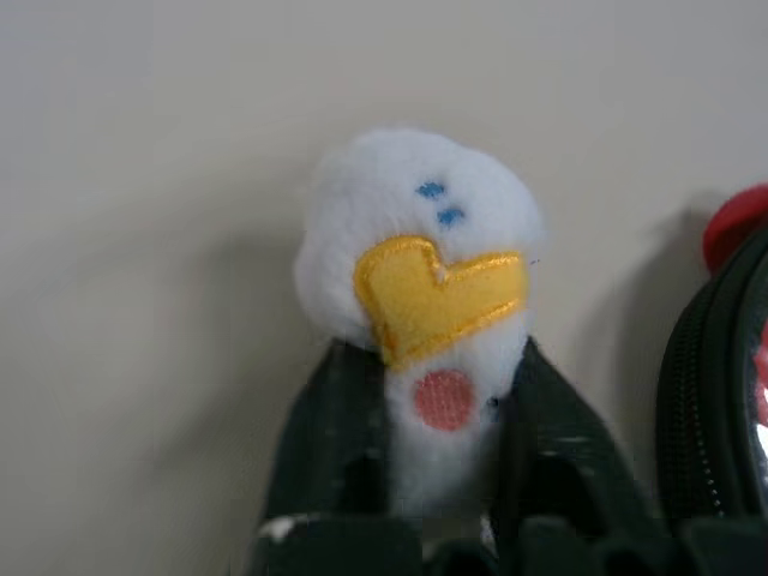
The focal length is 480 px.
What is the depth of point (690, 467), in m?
0.094
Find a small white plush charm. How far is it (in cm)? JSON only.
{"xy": [417, 255], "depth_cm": 7.0}
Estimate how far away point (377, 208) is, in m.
0.074
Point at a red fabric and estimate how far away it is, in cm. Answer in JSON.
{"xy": [444, 399], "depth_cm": 6.7}
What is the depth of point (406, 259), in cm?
7.0
